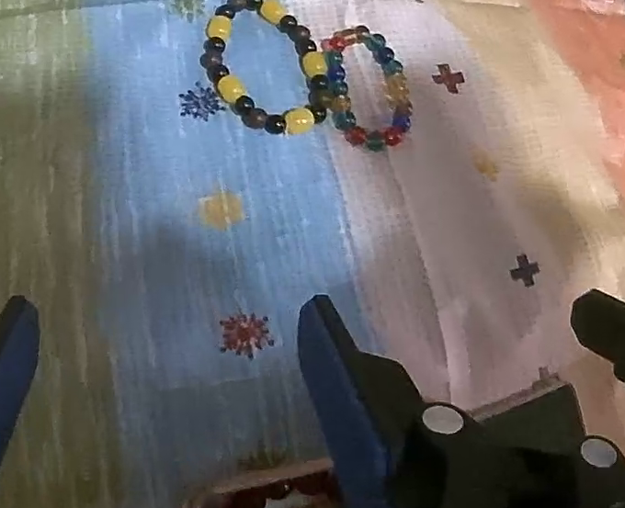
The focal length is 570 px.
Compute the norm of the vector from point [254, 33] to point [570, 352]. (Unit: m) No need to be exact. Tell me briefly. Approximately 0.24 metres.
how far away is point [432, 391] from point [115, 161]
(Unit: m) No need to be exact. Tell me briefly. It comes to 0.18 metres.
Using depth, how far is point [195, 86] from point [553, 327] in m? No need to be exact. Tell me briefly. roughly 0.22 metres
